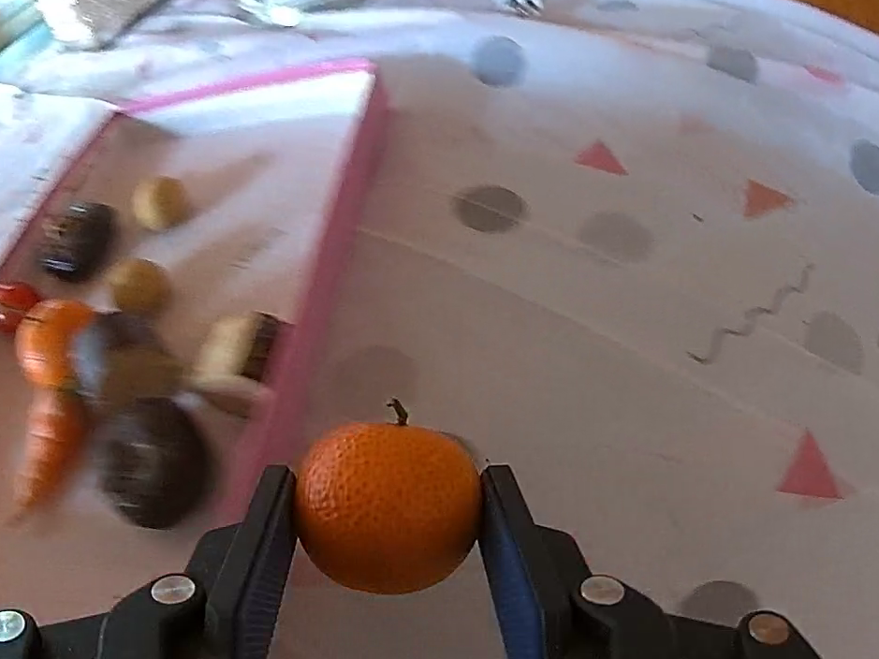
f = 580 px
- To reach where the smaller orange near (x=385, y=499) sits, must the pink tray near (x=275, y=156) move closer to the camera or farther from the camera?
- closer
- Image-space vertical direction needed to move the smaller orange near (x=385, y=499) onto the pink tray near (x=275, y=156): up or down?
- up
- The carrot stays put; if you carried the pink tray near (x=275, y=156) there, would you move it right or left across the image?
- left
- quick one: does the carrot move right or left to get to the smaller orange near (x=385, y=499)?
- right
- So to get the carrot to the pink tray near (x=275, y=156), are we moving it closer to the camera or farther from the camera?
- farther
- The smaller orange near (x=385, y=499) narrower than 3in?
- yes
